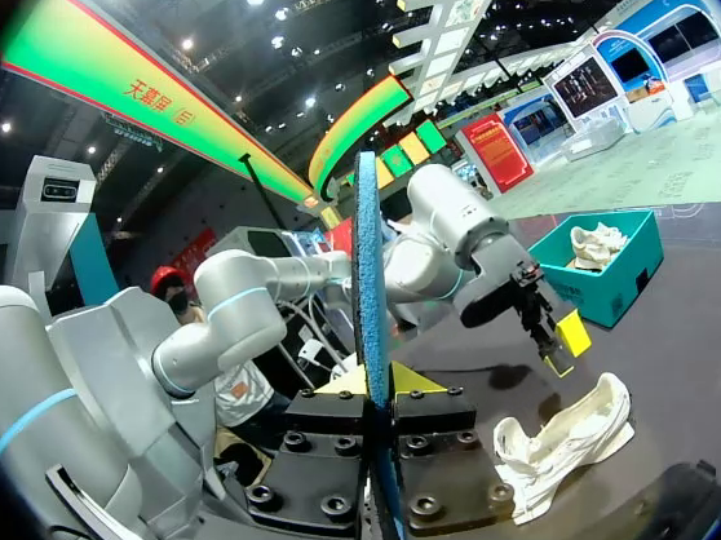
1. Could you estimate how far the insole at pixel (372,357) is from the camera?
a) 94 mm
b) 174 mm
a) 94 mm
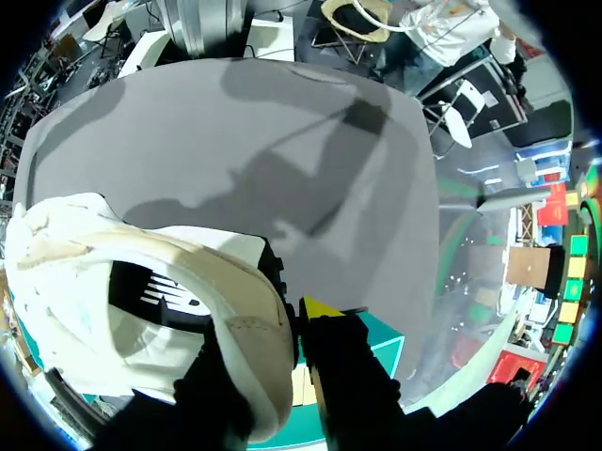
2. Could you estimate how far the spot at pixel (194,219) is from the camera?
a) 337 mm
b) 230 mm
a) 337 mm
